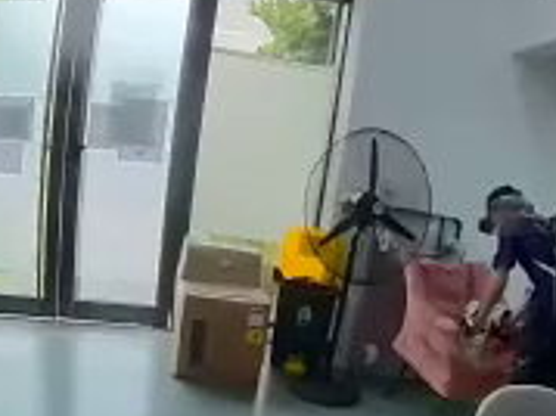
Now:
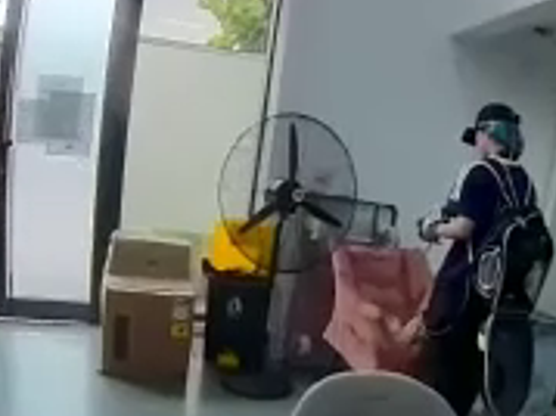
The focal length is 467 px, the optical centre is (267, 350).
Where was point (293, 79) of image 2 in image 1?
[364, 92]
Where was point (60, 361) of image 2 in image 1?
[126, 364]
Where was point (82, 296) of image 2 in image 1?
[148, 300]
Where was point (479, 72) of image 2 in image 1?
[540, 89]
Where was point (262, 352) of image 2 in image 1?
[327, 360]
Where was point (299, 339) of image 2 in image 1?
[366, 349]
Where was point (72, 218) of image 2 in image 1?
[142, 223]
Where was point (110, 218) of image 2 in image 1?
[179, 224]
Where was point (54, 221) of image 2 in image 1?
[123, 226]
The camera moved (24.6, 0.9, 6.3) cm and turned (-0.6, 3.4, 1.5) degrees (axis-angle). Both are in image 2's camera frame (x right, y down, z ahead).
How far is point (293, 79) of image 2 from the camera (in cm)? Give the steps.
In image 1: (364, 92)
Lens distortion: too large to triangulate
Depth by eye ≈ 266.6 cm
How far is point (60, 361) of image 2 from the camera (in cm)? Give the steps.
In image 1: (126, 364)
Lens distortion: too large to triangulate
Depth by eye ≈ 256.4 cm
